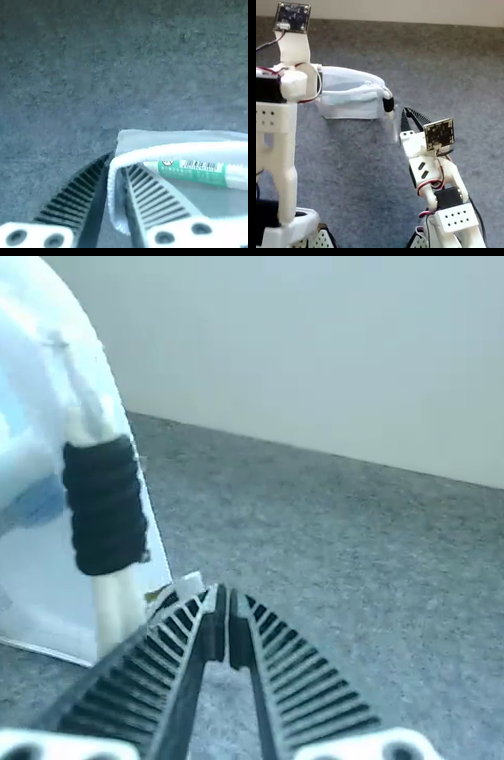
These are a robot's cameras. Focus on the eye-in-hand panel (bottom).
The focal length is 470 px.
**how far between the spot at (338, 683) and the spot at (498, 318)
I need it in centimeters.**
That's roughly 40.5 centimeters.

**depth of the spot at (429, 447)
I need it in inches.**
Roughly 17.9 inches from the viewpoint.

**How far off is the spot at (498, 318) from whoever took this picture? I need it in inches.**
Roughly 15.5 inches from the viewpoint.

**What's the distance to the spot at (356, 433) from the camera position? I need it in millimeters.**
Looks like 471 millimeters.

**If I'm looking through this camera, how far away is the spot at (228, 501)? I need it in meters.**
0.398 meters or so.

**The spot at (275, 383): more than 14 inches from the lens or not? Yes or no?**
yes

